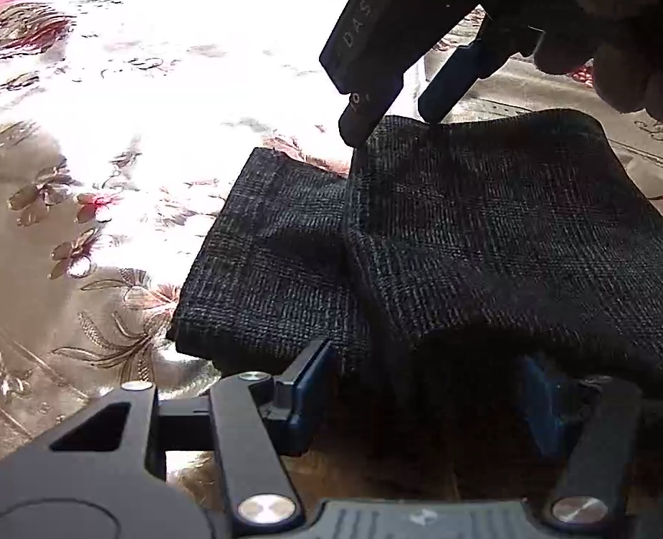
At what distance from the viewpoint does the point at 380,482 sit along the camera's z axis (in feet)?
0.62

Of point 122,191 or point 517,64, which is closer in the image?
point 122,191

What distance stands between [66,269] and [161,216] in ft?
0.22

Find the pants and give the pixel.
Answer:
(452, 246)

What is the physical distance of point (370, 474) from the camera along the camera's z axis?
19.0 centimetres

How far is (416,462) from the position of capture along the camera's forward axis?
0.19m

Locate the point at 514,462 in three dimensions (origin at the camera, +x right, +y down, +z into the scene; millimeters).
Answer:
(69, 77, 190)

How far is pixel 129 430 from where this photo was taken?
83mm

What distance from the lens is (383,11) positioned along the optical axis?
0.16 m

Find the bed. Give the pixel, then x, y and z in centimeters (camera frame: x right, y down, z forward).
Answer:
[81,131], at (-19.9, -10.1, 37.5)

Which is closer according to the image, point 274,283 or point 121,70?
point 274,283

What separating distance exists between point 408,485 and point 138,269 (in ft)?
0.56

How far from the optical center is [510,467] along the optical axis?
18.9cm

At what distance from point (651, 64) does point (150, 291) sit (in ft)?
0.77

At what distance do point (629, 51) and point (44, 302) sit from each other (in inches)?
10.89

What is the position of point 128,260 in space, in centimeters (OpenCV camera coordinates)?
(-10.9, -0.3, 27.1)

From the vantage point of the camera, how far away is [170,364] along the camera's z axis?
225mm

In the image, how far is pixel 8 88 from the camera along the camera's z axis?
0.41 metres

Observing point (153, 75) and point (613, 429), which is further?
point (153, 75)
